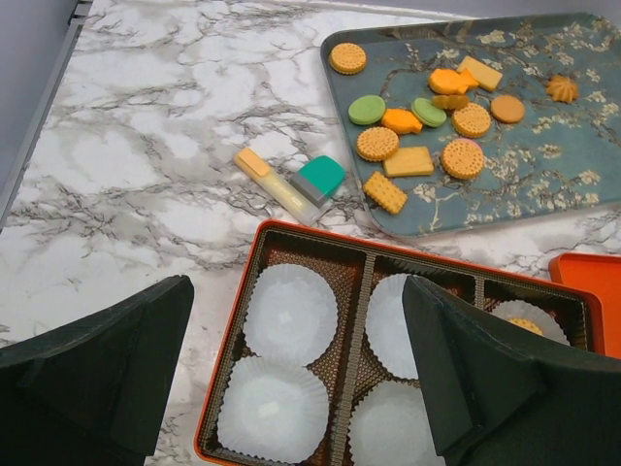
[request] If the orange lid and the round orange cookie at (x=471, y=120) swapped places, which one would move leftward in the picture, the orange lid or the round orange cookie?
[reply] the orange lid
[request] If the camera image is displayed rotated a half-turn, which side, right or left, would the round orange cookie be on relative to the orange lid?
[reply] right
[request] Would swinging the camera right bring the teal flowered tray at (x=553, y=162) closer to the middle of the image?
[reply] yes
